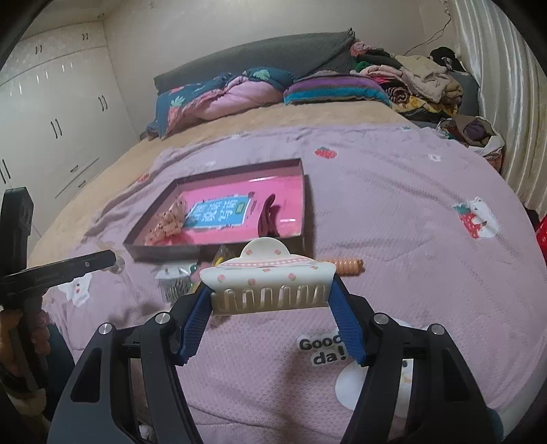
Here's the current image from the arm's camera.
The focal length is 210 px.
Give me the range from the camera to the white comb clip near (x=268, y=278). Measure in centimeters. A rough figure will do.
11 centimeters or so.

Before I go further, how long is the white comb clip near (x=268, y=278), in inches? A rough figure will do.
Estimated 3 inches.

